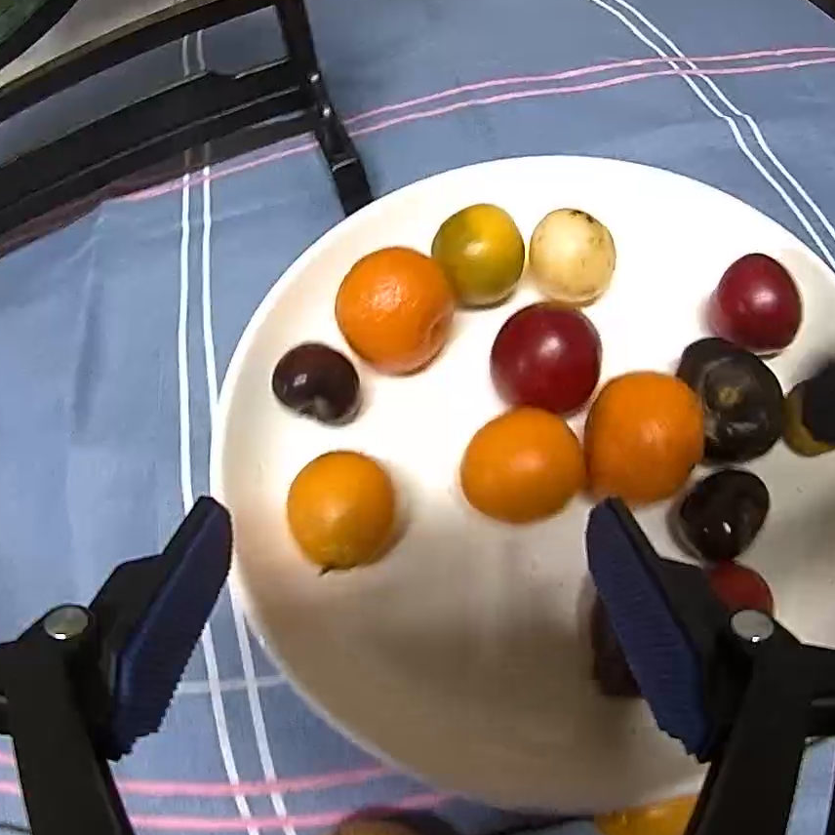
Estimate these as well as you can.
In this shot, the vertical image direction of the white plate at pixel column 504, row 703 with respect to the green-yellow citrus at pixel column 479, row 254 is down.
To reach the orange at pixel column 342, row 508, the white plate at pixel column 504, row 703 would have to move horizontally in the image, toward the left.
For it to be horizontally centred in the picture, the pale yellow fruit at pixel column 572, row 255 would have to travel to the left.
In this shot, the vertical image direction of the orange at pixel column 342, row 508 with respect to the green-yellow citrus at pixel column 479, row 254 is down.
